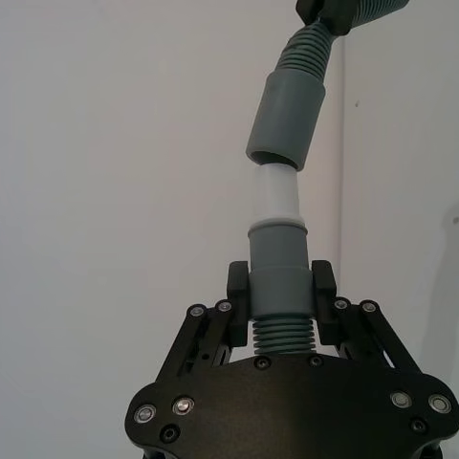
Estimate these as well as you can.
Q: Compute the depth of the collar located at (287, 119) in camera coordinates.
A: 6.6 in
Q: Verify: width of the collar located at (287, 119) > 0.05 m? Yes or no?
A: No
